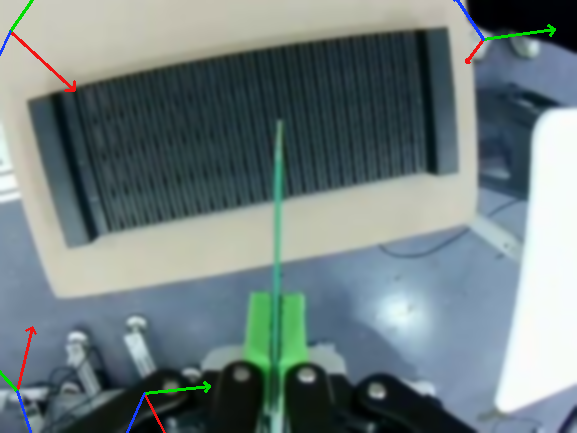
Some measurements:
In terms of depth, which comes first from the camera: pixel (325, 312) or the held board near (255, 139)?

held board near (255, 139)

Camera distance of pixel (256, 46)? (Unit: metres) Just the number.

0.50

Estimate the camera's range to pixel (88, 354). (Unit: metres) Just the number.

1.55

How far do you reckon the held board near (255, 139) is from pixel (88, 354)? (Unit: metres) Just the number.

1.40

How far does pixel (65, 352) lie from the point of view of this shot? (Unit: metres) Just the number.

1.59

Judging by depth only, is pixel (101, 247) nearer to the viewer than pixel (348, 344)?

yes

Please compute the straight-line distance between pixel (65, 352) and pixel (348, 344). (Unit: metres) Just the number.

1.15

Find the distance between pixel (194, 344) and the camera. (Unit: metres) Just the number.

1.67

